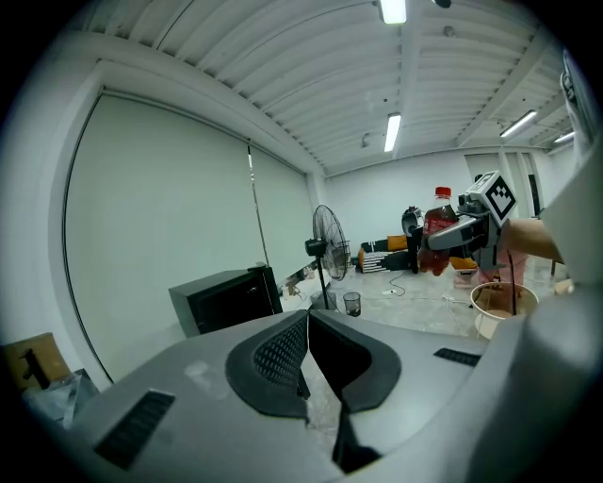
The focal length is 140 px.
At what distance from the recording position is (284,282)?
1.870m

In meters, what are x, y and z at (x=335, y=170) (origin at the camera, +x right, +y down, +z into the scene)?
(0.851, -1.846, 3.405)

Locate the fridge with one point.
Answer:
(225, 297)

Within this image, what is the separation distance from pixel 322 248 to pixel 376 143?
2.777 meters

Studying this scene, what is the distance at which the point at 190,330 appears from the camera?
44.0 centimetres

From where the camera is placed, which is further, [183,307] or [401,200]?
[401,200]

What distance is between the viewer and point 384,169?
3.013 m

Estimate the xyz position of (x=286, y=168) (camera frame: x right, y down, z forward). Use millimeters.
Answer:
(-279, -1273, 2303)

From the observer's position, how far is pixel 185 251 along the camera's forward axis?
86.4cm

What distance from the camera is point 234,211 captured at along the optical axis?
1.309 metres

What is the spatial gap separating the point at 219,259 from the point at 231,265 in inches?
5.25

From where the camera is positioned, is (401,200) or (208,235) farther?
(401,200)

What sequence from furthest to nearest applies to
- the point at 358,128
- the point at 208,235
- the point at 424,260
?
the point at 358,128 > the point at 208,235 > the point at 424,260

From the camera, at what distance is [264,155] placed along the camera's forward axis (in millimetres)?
1802

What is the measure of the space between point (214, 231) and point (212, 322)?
74.1 centimetres

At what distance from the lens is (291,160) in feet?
7.615

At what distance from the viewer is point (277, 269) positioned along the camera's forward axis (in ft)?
5.897

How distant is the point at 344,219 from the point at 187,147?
344.3 cm
